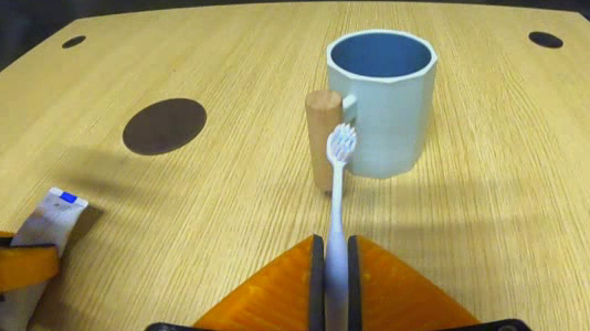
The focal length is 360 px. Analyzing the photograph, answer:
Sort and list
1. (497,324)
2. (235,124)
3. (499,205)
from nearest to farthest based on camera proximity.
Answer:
(497,324) < (499,205) < (235,124)

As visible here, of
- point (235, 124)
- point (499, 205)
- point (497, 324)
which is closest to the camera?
point (497, 324)

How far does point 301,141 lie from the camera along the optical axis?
1.000 feet

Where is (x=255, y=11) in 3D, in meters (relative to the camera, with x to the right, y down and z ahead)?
(-0.071, -0.288, 0.541)

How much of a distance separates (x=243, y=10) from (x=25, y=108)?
41.0cm

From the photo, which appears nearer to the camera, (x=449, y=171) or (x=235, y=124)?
(x=449, y=171)

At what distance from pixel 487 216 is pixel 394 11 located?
40.3cm

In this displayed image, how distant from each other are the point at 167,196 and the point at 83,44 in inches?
18.94

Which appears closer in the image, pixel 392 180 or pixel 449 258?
pixel 449 258

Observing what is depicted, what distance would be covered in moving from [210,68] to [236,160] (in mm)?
186

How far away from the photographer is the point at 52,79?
0.460 metres

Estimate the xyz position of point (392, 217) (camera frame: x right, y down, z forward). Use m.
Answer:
(0.066, 0.043, 0.238)

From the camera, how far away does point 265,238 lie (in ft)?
0.787

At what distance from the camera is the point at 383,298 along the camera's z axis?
0.103 m

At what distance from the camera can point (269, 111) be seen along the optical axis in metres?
0.339

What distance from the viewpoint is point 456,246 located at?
211 millimetres

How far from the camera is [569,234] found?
0.628ft

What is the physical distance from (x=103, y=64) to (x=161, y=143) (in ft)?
0.878

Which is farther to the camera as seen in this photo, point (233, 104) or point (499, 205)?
point (233, 104)

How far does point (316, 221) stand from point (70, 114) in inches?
13.63

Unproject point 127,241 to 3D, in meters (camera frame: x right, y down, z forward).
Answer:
(-0.127, 0.071, 0.247)

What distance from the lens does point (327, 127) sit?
0.620 ft

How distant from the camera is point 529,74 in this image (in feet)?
1.068
